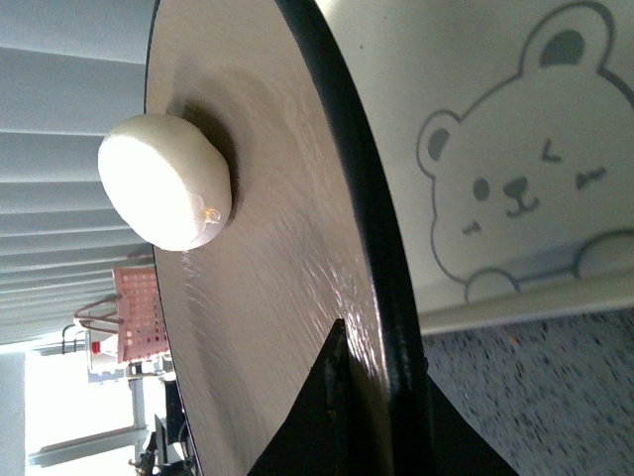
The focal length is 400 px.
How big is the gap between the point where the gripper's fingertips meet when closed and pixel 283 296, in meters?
0.045

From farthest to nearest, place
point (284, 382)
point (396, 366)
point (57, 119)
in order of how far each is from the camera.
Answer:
point (57, 119) → point (284, 382) → point (396, 366)

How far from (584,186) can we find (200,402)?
0.213 m

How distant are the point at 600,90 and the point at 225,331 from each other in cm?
17.8

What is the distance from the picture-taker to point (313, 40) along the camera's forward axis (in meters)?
0.065

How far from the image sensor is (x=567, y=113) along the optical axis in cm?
13.9

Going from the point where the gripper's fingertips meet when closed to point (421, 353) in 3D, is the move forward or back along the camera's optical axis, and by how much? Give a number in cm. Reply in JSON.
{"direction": "back", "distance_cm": 3.9}

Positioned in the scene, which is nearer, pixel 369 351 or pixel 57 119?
pixel 369 351

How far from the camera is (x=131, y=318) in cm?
101.6

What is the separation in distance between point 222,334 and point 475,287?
0.403ft

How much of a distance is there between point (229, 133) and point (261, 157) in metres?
0.023

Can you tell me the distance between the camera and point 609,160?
127 mm

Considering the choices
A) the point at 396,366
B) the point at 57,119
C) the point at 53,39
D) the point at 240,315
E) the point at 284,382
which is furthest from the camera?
the point at 57,119

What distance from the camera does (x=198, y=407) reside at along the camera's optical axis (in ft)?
0.744

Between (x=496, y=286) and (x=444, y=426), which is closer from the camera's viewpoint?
(x=444, y=426)

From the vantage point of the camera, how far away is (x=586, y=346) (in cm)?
13.5

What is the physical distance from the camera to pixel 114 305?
1.060 meters

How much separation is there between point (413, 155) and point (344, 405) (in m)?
0.172

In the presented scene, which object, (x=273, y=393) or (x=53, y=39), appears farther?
(x=53, y=39)

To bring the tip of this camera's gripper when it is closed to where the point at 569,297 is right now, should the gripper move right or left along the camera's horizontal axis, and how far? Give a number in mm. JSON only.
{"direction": "right", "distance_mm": 82}

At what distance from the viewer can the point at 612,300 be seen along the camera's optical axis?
0.127 meters

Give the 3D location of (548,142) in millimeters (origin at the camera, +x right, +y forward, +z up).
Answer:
(86, 146, 37)

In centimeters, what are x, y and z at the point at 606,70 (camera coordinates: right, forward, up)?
(9.4, 12.7, 5.6)

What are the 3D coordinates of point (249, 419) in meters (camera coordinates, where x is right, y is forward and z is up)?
(-0.032, 0.182, -0.082)

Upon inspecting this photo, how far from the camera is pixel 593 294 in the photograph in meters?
0.132

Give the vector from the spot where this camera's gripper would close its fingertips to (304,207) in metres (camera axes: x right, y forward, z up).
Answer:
(-0.012, 0.017, 0.033)

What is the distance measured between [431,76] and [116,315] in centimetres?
106.4
